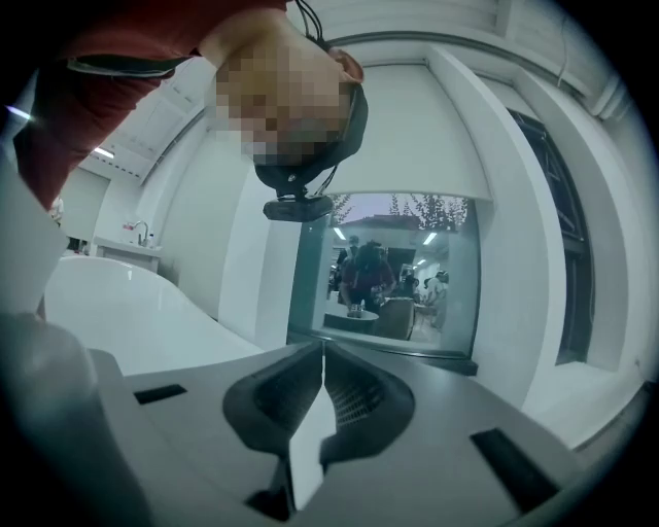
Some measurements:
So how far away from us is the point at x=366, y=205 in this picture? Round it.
76 cm.
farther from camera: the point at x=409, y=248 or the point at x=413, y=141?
The point at x=409, y=248.
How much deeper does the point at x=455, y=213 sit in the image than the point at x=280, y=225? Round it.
8 cm.
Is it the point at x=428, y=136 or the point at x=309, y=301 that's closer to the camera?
The point at x=428, y=136.
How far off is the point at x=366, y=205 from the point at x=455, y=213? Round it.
47 cm.
